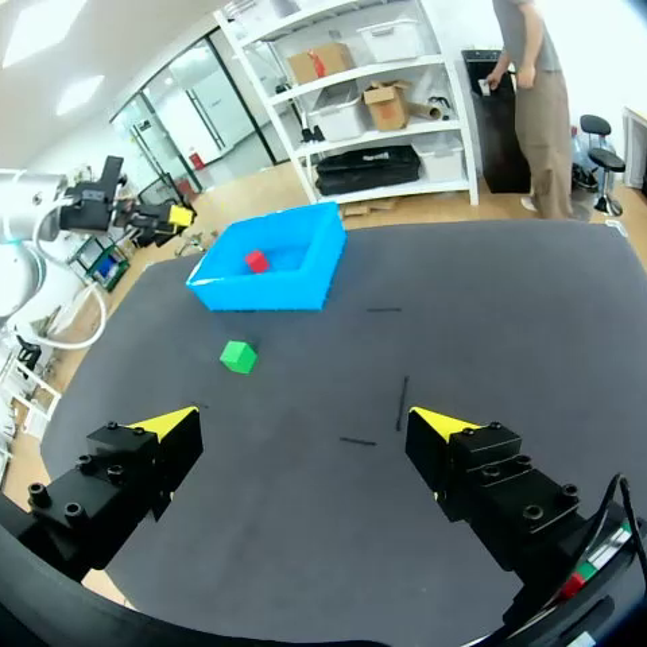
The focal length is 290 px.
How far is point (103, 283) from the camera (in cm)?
310.7
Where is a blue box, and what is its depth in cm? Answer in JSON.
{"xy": [251, 295], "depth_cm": 40.1}
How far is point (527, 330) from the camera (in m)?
0.245
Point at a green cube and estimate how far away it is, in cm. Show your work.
Pixel: (239, 353)
Edge pixels: (223, 348), (255, 364)
Apparent size = sqrt((255 - 223)^2 + (364 - 348)^2) = 36 px
Real size ≈ 4.6 cm
Distance = focal length * real size / apparent size = 290 * 4.6 / 36 = 37.1 cm
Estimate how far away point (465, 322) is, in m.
0.286
